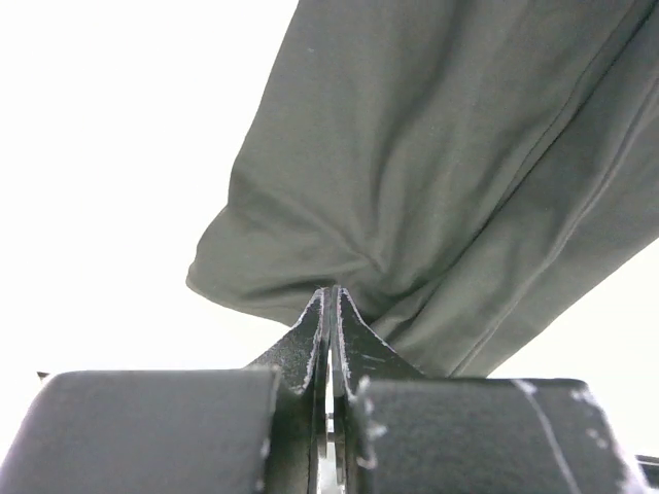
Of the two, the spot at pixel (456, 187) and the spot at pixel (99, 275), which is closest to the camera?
spot at pixel (456, 187)
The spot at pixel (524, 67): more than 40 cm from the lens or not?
Nope
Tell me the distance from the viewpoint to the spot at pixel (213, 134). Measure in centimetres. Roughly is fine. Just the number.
19
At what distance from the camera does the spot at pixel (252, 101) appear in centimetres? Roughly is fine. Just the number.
18
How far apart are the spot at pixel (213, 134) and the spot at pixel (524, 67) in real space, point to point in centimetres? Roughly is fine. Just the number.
14
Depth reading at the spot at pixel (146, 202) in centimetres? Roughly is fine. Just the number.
22
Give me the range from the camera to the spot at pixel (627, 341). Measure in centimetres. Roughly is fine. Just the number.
23
